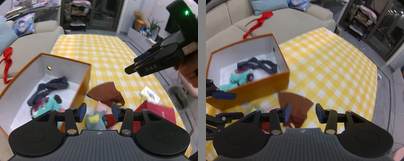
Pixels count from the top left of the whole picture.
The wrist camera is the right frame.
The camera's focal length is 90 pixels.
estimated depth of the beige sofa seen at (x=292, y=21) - 64.3 cm.
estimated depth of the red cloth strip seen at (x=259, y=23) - 50.4 cm.
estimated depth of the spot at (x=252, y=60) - 33.9 cm.
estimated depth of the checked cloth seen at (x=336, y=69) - 46.4 cm.
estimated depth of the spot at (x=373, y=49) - 182.0 cm.
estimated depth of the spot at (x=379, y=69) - 141.0 cm.
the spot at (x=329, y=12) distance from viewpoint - 87.3 cm.
